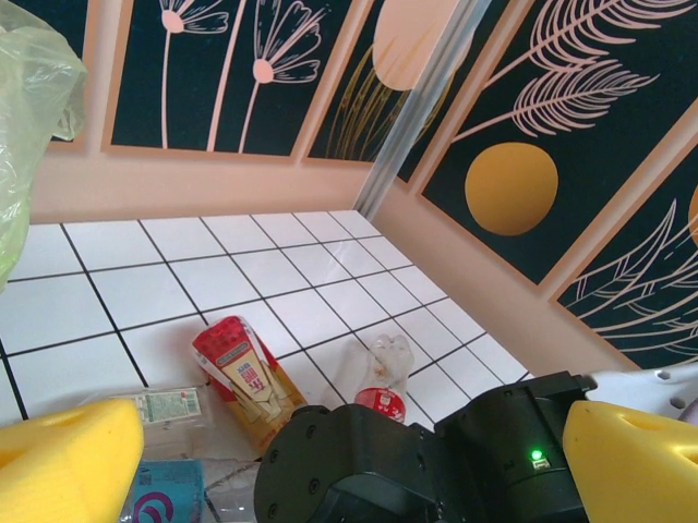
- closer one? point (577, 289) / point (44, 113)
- Point (44, 113).
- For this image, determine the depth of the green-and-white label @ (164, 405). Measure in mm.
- 363 millimeters.
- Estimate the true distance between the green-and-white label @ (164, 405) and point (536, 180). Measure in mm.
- 710 millimeters.
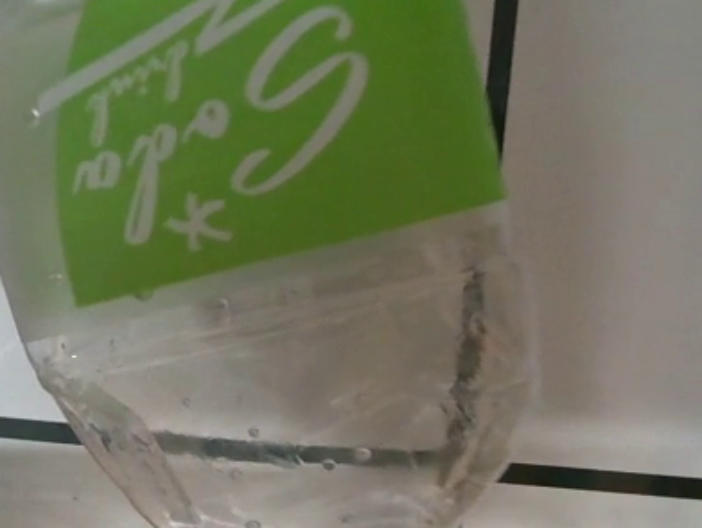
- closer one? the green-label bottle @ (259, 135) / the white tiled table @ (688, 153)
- The green-label bottle.
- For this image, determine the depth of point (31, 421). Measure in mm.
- 124 millimeters.
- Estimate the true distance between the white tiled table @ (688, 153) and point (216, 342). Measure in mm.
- 92 millimeters.
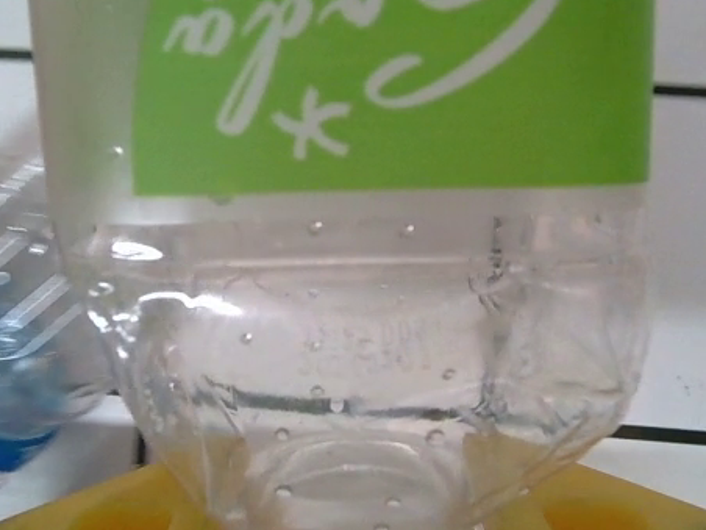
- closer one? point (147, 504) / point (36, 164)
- Point (147, 504).
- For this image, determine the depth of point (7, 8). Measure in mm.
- 190 millimeters.
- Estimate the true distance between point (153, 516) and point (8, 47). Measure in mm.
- 176 millimeters.
